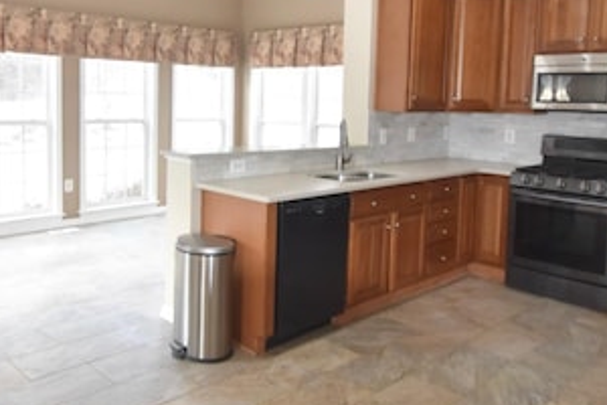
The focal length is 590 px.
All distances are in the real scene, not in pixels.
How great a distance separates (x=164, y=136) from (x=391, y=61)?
11.0 ft

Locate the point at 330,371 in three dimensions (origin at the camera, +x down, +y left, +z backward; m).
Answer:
(0.89, -0.14, -3.27)

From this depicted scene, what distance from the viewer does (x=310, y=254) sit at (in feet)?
11.6

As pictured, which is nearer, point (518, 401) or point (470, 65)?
point (518, 401)

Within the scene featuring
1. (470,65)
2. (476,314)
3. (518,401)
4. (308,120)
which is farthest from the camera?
(308,120)

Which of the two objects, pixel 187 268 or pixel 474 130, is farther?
pixel 474 130

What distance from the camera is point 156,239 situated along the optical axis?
5.91 m

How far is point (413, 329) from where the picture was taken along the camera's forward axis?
154 inches

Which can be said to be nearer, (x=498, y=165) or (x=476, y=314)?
(x=476, y=314)

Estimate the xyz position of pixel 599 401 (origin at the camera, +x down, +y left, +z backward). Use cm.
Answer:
(97, -145, -309)

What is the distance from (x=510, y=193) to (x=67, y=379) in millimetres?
3376

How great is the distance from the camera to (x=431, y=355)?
3.54 metres

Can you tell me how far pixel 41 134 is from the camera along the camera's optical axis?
6.00m

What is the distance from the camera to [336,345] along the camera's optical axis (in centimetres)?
361

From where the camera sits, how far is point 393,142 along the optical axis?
16.8 ft

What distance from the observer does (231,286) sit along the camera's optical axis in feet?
10.9

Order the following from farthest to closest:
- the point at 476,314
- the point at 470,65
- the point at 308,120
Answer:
the point at 308,120 > the point at 470,65 > the point at 476,314

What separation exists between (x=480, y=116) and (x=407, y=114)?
76cm

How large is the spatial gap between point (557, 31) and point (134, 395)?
396 cm

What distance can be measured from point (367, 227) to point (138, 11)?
4.04 metres

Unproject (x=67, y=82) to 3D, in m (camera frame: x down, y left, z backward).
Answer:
(-1.27, 2.48, -6.01)

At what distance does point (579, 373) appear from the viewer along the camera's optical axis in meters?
3.39

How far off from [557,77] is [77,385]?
3.97 m
